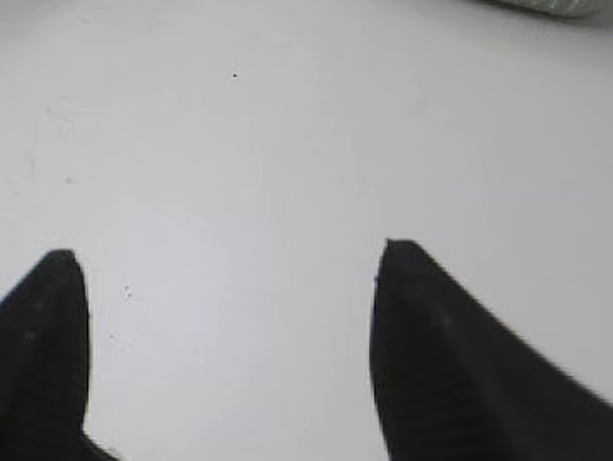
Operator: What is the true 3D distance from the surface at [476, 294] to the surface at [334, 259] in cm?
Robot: 6.5
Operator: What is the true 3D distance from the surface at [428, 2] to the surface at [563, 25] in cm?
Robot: 7.8
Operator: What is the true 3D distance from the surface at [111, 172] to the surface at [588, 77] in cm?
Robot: 26.6
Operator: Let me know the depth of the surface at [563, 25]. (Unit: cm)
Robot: 48.3
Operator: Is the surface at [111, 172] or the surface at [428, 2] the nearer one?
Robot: surface at [111, 172]
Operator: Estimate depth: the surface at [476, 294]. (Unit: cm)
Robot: 38.2
